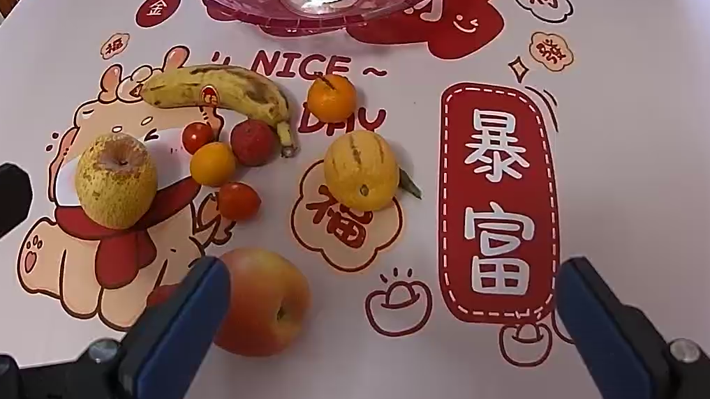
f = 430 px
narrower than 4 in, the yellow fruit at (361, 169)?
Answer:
yes
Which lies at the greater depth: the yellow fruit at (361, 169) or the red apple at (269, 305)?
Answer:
I'd go with the yellow fruit.
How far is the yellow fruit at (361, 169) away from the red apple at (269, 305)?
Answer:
I get 0.101 m.
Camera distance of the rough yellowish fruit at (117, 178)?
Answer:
Close to 0.243 m.
